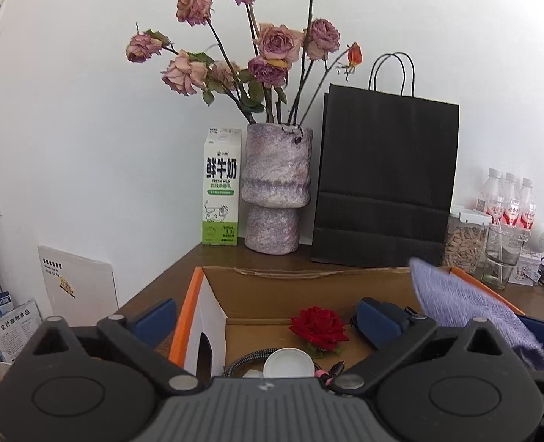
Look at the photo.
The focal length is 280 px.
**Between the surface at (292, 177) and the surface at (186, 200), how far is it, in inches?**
11.6 inches

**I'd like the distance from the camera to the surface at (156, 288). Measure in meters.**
0.369 meters

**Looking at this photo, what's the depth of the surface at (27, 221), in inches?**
31.9 inches

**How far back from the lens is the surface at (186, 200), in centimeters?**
66.3 centimeters

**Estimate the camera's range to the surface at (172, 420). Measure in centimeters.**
4.3 centimeters

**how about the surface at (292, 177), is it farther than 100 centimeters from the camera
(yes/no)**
no

